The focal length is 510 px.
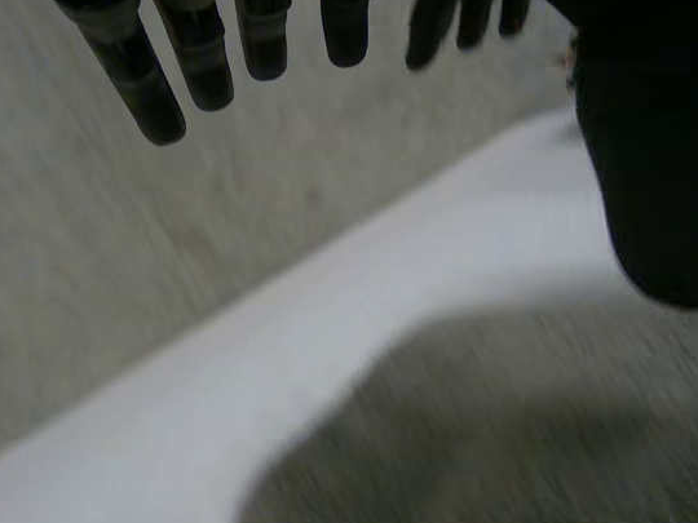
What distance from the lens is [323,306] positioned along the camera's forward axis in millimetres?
487

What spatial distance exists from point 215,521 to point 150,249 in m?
0.43

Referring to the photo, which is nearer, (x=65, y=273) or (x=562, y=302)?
(x=562, y=302)

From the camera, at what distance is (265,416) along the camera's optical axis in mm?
345

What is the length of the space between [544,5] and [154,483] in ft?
3.24

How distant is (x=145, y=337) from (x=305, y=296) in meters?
0.23

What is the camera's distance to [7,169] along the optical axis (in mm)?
554

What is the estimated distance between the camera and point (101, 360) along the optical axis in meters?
0.61

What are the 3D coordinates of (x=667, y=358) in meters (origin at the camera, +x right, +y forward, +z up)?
(0.146, 0.228, -0.044)

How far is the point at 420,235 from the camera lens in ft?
1.78

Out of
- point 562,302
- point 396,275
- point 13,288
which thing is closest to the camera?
point 562,302

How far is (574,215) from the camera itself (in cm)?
41.2

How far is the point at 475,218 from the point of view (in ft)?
1.68

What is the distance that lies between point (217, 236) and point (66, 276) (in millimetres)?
180

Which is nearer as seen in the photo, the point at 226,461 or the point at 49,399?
the point at 226,461

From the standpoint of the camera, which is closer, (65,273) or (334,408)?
(334,408)

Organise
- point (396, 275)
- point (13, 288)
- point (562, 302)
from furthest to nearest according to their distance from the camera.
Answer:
point (13, 288), point (396, 275), point (562, 302)

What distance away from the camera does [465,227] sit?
0.50 m

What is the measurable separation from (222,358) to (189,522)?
0.714 ft

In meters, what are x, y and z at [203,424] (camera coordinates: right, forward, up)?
(-0.107, 0.377, -0.120)

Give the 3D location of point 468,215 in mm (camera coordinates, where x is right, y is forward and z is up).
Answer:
(127, 534, 49)

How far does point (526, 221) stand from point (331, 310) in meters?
0.19

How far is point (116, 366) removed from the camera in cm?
61.7
